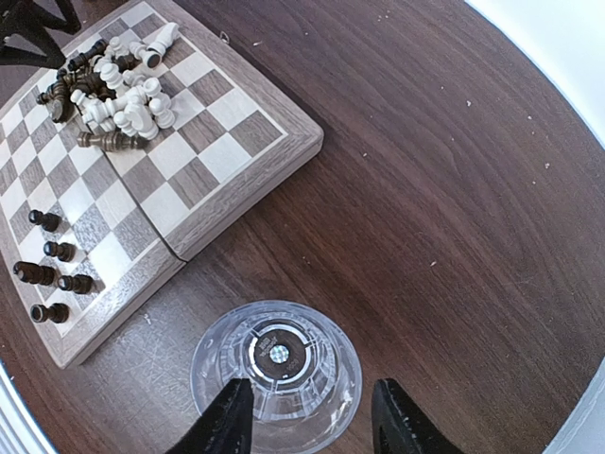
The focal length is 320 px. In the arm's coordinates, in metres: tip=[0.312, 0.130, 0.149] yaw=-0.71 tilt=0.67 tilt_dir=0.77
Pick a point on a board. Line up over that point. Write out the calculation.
Board: at (139, 210)
Going straight down, the gripper lands at: (298, 346)
Error right in the picture ≈ -0.118 m
Error up in the picture ≈ 0.096 m
Picture right, in the arm's axes = (cos(yaw), sin(yaw)) = (cos(-0.71), sin(-0.71)) = (0.758, -0.652)
Picture up, in the arm's axes = (-sin(yaw), cos(yaw)) = (0.652, 0.758)
Move = error right × picture right + error up × picture up = -0.118 × (0.758, -0.652) + 0.096 × (0.652, 0.758) = (-0.027, 0.150) m
Target = tip + move = (0.312, 0.130) + (-0.027, 0.150) = (0.285, 0.280) m
Length of the move = √((-0.027)² + 0.150²) = 0.152 m
Lined up before the move (within 0.02 m)? 0.152 ≥ 0.02, so no
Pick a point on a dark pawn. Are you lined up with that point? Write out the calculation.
Dark pawn: at (49, 221)
Going straight down, the gripper lands at: (298, 346)
Error right in the picture ≈ -0.202 m
Error up in the picture ≈ 0.085 m
Picture right, in the arm's axes = (cos(yaw), sin(yaw)) = (cos(-0.71), sin(-0.71)) = (0.758, -0.652)
Picture up, in the arm's axes = (-sin(yaw), cos(yaw)) = (0.652, 0.758)
Move = error right × picture right + error up × picture up = -0.202 × (0.758, -0.652) + 0.085 × (0.652, 0.758) = (-0.098, 0.196) m
Target = tip + move = (0.312, 0.130) + (-0.098, 0.196) = (0.214, 0.326) m
Length of the move = √((-0.098)² + 0.196²) = 0.219 m
Lined up (within 0.02 m)? 0.219 ≥ 0.02, so no
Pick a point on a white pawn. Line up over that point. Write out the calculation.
White pawn: at (164, 115)
Going straight down, the gripper lands at: (298, 346)
Error right in the picture ≈ -0.104 m
Error up in the picture ≈ 0.168 m
Picture right, in the arm's axes = (cos(yaw), sin(yaw)) = (cos(-0.71), sin(-0.71)) = (0.758, -0.652)
Picture up, in the arm's axes = (-sin(yaw), cos(yaw)) = (0.652, 0.758)
Move = error right × picture right + error up × picture up = -0.104 × (0.758, -0.652) + 0.168 × (0.652, 0.758) = (0.031, 0.195) m
Target = tip + move = (0.312, 0.130) + (0.031, 0.195) = (0.343, 0.325) m
Length of the move = √(0.031² + 0.195²) = 0.197 m
Lined up before the move (within 0.02 m)? 0.197 ≥ 0.02, so no
